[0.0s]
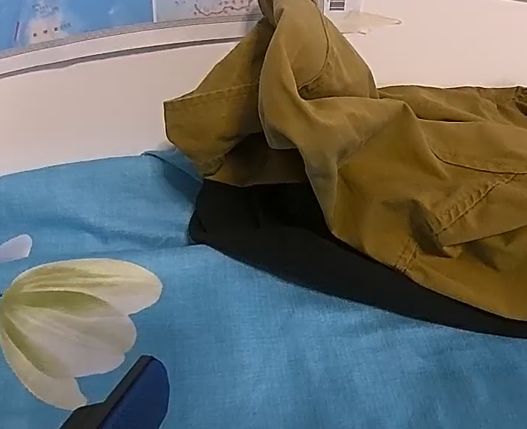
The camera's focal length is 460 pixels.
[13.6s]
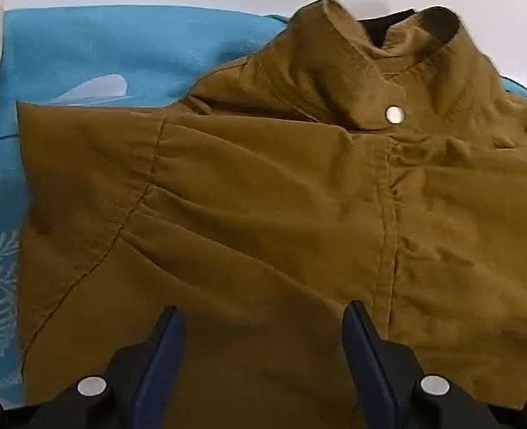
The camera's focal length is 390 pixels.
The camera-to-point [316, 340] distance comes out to 5.5 inches.
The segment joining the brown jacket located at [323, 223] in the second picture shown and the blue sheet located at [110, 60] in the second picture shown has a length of 8.2 inches.
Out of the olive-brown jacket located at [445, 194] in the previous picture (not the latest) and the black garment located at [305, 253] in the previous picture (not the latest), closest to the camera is the olive-brown jacket.
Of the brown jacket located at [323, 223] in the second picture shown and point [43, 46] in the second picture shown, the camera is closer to the brown jacket located at [323, 223] in the second picture shown.
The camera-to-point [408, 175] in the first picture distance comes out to 10.9 inches.
